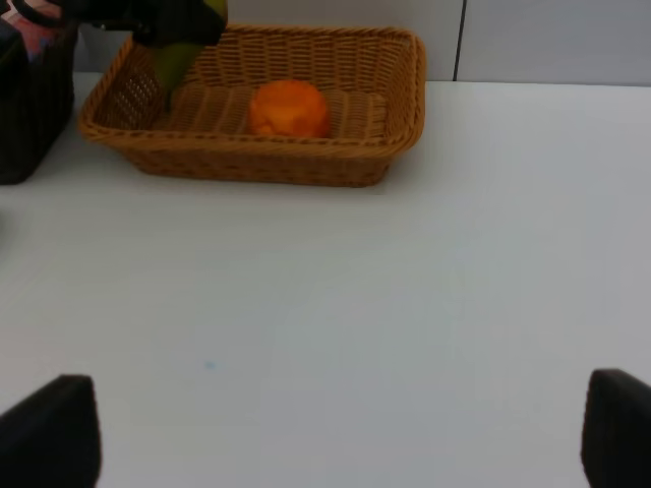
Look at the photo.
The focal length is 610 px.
Prompt: Check whether the orange at (288, 107) lies right of the TCP. True or false?
Response: False.

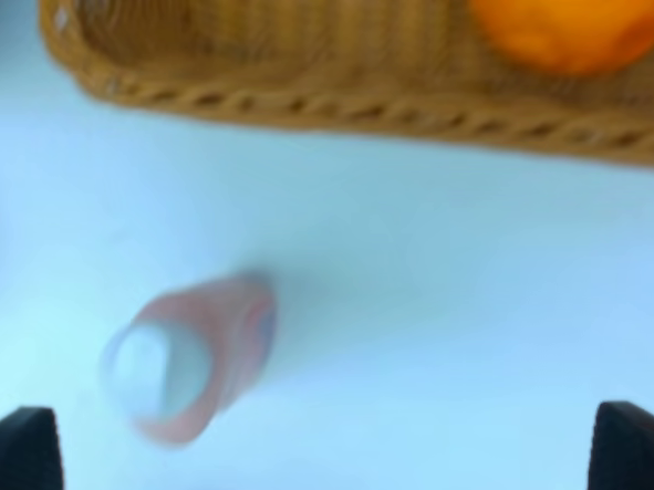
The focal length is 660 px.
Prompt: Check whether the light tan basket at (387, 66) lies right of the TCP. True or false?
Response: True.

